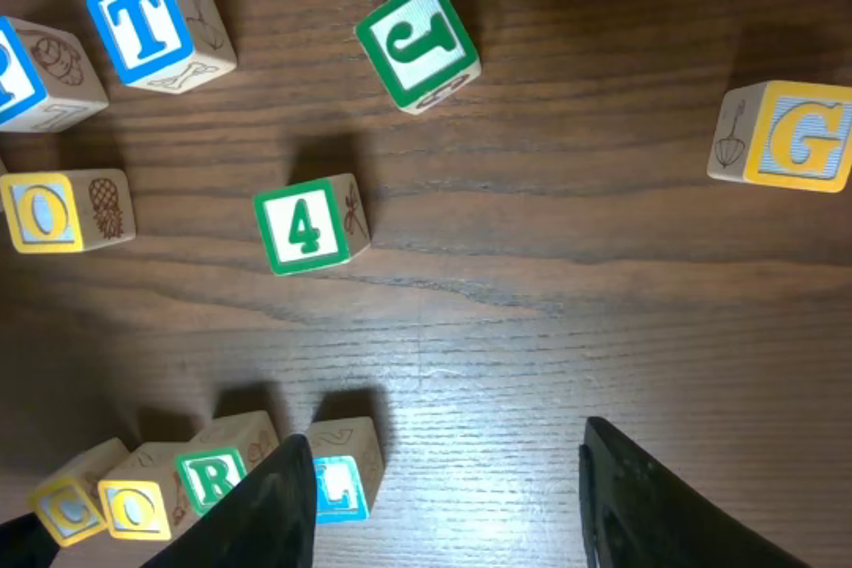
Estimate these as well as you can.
Suppose the wooden letter block at (791,127) and the separate green-bordered cube at (212,470) swapped spots. In the image, which side of the wooden letter block at (791,127) would the separate green-bordered cube at (212,470) then be on: right or left?
right
Printed on a clear overhead transparency and flipped over, which side of the blue-framed white wooden cube at (19,63) would the separate green-bordered cube at (212,470) show up on, right or left?
left
In a top-to-bottom list of what's in the photo, would the blue-framed white wooden cube at (19,63) be placed after the separate green-bordered cube at (212,470)?
no
If you covered the right half of this photo with your hand, would most of the wooden letter block at (791,127) still be visible?
no
If the camera had to face away from the blue-framed white wooden cube at (19,63), which way would it rotate, left or right?
right
